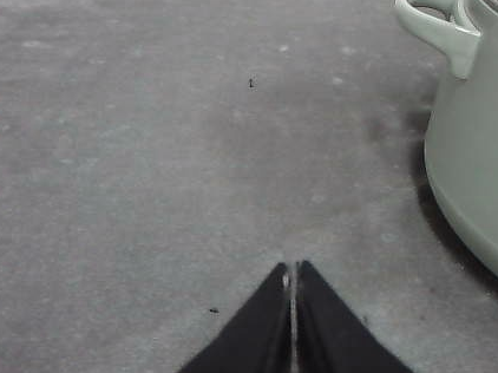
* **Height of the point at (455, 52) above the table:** 11.3 centimetres
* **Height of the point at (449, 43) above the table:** 11.7 centimetres
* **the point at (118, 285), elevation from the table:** 0.0 centimetres
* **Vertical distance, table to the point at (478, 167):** 6.9 centimetres
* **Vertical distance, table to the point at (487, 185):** 6.4 centimetres
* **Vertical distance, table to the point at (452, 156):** 6.1 centimetres
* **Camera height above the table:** 21.0 centimetres
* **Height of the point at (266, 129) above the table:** 0.0 centimetres
